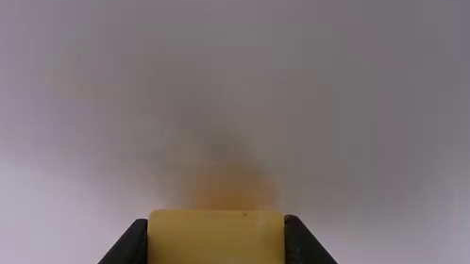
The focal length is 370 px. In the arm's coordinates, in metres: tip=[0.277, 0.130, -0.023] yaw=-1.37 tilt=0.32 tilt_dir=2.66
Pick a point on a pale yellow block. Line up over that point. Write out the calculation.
Pale yellow block: pixel (216, 261)
Spot straight below the gripper: (215, 238)
Offset right in the image: about 0.002 m
Offset up in the image: about 0.007 m, after correcting for the viewing angle (in raw pixels, the point is below the landing spot)
Image right, in the arm's axes = (cos(yaw), sin(yaw)) = (cos(-1.37), sin(-1.37)) = (0.199, -0.980)
Image up, in the arm's axes = (-sin(yaw), cos(yaw)) = (0.980, 0.199)
Move = offset right * image right + offset up * image up = 0.002 * (0.199, -0.980) + 0.007 * (0.980, 0.199) = (0.007, -0.001) m
New position = tip + move = (0.277, 0.130) + (0.007, -0.001) = (0.284, 0.129) m
Length of the move = sqrt(0.007^2 + (-0.001)^2) = 0.007 m
Lined up already (within 0.02 m)? 0.007 < 0.02, so yes
